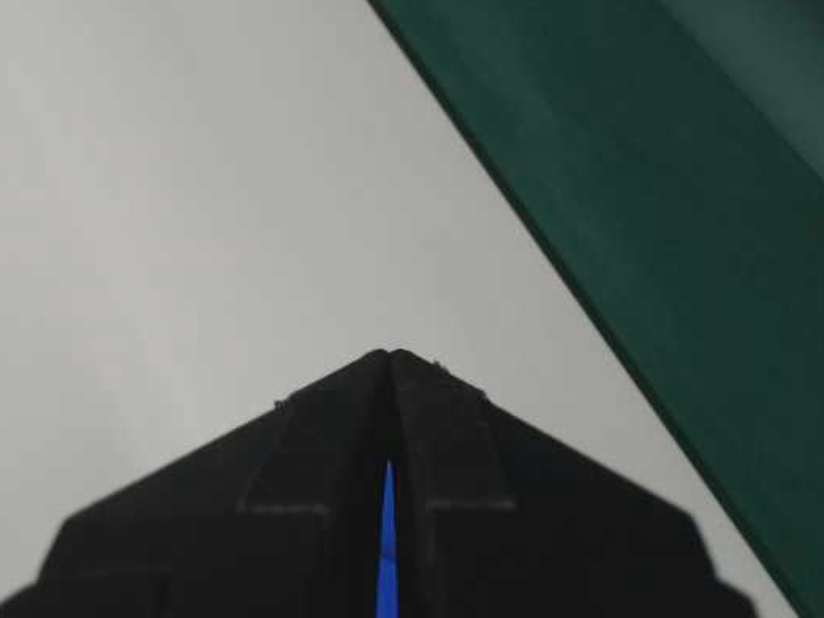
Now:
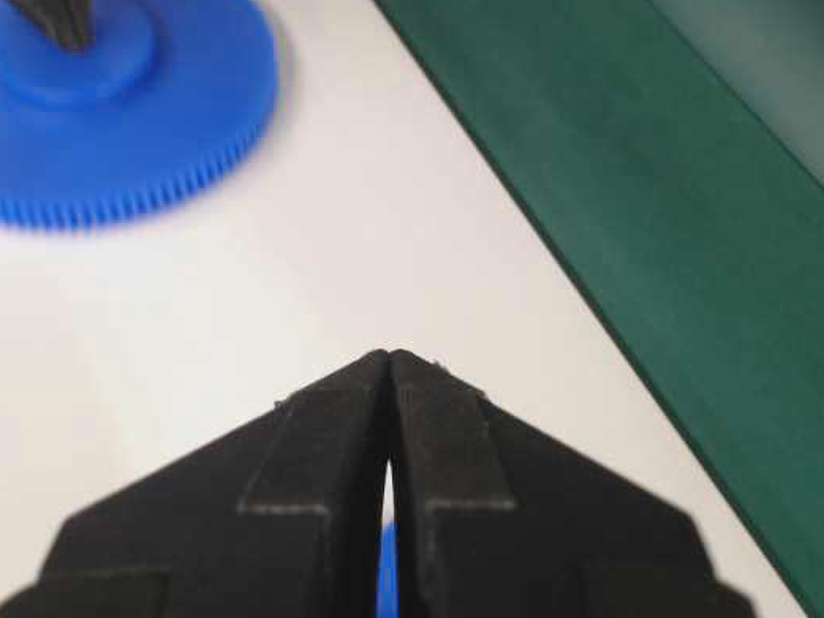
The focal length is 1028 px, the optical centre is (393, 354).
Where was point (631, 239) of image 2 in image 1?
[629, 238]
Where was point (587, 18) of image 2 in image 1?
[581, 6]
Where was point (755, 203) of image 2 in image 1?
[753, 199]
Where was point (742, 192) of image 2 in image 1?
[740, 187]
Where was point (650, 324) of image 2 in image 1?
[649, 327]
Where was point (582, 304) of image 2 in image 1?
[580, 307]
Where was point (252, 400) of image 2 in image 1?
[245, 411]
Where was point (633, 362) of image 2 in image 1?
[632, 367]
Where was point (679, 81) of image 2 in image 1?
[675, 72]
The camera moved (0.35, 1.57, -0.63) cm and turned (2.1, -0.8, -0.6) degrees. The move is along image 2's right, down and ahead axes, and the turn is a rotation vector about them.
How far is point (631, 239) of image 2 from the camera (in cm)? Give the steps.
Match in image 1: (629, 238)
Lens distortion: small
With the camera's turn undone = (629, 238) rotated by (-2.1, 0.8, 0.6) degrees = (644, 278)
Shift in y = 278 - 239 = 39 px
Pixels from centre = 278 - 354 = -76 px
Depth = (focal length · move down - pixels from centre · move ahead) / shift = (1028 · 1.57 - (-76) · (-0.63)) / 39 = (1613.96 - 47.88) / 39 = 1566.08 / 39 = 40.2 cm
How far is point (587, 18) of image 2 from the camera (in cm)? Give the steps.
Match in image 1: (581, 6)
Lens distortion: small
With the camera's turn undone = (581, 6) rotated by (-2.1, 0.8, 0.6) degrees = (597, 49)
Shift in y = 49 - 18 = 31 px
Pixels from centre = 49 - 354 = -305 px
Depth = (focal length · move down - pixels from centre · move ahead) / shift = (1028 · 1.57 - (-305) · (-0.63)) / 31 = (1613.96 - 192.15) / 31 = 1421.81 / 31 = 45.9 cm
